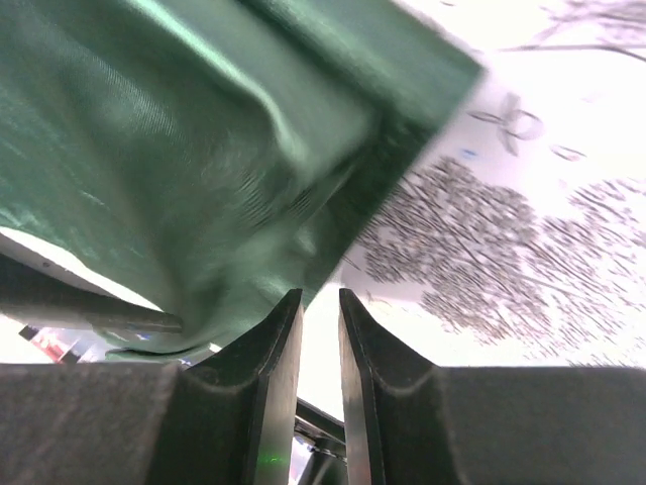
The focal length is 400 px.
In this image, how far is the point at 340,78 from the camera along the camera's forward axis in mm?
88

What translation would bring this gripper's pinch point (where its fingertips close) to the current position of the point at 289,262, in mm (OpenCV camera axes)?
(-12, -13, 7)

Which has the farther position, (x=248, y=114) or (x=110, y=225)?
(x=110, y=225)

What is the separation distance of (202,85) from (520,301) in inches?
4.22

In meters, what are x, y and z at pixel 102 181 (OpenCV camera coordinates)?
(-0.096, -0.028, 0.171)

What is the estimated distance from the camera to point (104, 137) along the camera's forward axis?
14.2 cm

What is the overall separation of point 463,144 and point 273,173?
0.171 ft

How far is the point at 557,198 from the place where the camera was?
8.7cm

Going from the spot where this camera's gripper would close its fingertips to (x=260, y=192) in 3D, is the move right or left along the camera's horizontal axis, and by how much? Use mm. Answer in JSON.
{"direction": "left", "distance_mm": 18}

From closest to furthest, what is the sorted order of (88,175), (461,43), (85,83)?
(461,43)
(85,83)
(88,175)

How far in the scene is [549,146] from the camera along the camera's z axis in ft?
0.261

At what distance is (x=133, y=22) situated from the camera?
0.096 metres

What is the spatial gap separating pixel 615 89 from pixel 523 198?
28 mm

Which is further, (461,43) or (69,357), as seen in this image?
(69,357)

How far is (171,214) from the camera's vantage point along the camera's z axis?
0.160m

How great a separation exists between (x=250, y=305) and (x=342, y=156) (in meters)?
0.119

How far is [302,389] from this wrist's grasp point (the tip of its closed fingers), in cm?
14.3

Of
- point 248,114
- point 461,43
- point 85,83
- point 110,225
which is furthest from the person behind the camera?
point 110,225

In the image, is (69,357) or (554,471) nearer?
(554,471)

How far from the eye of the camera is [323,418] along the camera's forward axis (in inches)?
12.05

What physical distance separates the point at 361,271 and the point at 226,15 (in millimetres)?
87

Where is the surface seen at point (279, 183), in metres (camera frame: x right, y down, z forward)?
(-0.013, -0.018, 0.115)

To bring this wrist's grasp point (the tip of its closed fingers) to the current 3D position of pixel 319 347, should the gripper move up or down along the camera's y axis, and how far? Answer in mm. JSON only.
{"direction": "down", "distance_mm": 32}

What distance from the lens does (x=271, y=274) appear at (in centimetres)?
16.9

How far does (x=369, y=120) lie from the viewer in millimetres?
92

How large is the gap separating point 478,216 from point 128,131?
115mm

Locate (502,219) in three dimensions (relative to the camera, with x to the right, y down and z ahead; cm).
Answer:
(4.4, -0.7, 9.8)
